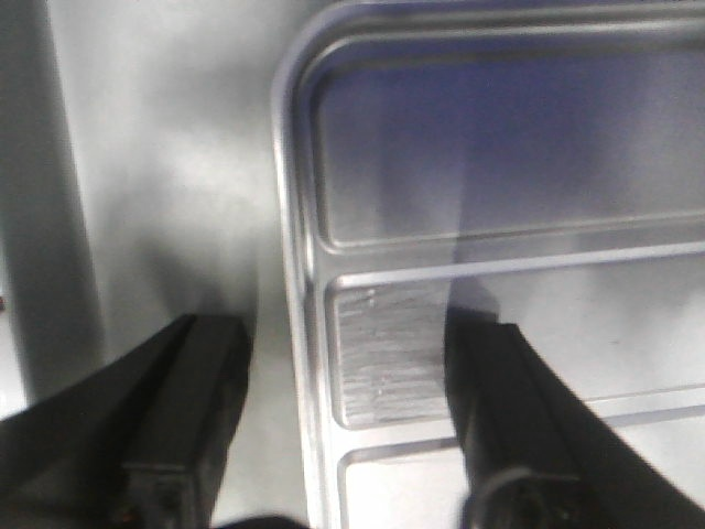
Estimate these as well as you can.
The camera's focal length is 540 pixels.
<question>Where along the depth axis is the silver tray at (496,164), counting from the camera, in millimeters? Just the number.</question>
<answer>114</answer>
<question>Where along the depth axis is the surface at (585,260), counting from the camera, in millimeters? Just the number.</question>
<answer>122</answer>
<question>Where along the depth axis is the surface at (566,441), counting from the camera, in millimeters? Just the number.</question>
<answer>79</answer>
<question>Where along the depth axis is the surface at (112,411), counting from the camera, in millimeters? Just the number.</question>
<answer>78</answer>
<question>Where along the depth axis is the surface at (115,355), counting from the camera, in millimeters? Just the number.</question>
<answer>123</answer>
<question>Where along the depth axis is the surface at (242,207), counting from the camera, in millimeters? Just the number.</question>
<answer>115</answer>
